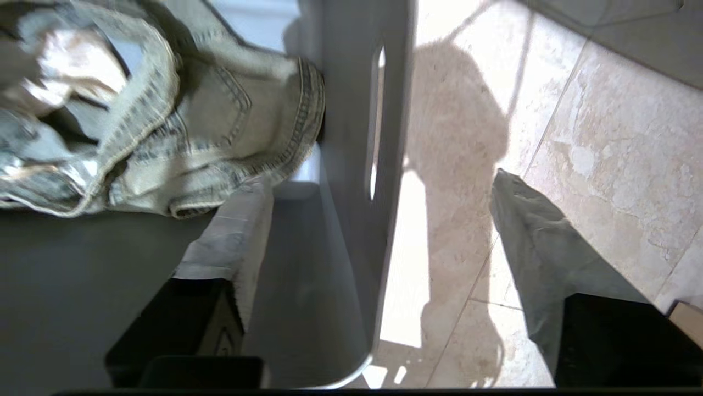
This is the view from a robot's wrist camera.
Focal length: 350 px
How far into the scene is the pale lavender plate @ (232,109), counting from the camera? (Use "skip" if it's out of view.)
skip
the depth at the spot at pixel (615,75)?
~0.47m.
I'd like to know the distance between the spot at pixel (5,160) and the spot at pixel (645,20).
~0.73m.
